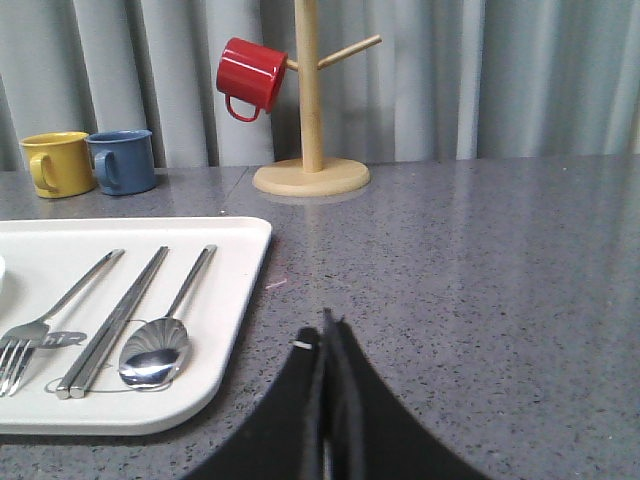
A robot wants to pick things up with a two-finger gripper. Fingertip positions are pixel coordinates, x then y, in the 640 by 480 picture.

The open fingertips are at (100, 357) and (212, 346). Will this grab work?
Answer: Yes

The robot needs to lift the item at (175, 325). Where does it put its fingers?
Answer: [[98, 367], [208, 340]]

